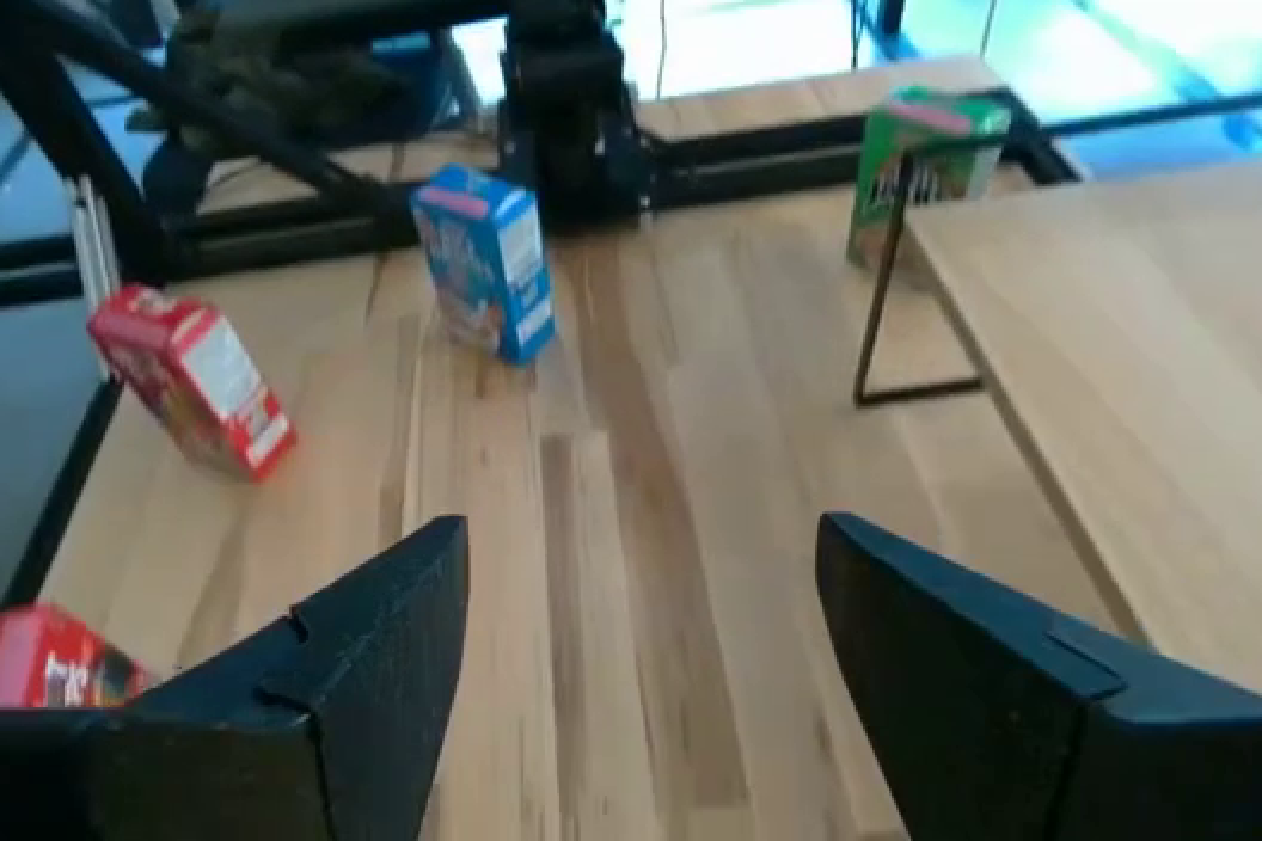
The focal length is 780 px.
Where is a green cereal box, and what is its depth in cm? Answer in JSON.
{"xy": [923, 115], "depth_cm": 47.6}
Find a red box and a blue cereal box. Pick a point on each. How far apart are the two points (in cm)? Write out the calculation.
Red box: pixel (168, 340), depth ≈ 42.4 cm
Blue cereal box: pixel (476, 211), depth ≈ 46.5 cm
Gap in the image plane ≈ 18.3 cm
Depth gap = 46.5 - 42.4 = 4.1 cm
Distance = sqrt(gap in the image plane^2 + depth gap^2) = sqrt(18.3^2 + 4.1^2) = 18.8 cm
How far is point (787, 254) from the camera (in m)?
0.596
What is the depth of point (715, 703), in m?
0.384
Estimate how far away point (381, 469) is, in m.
0.507
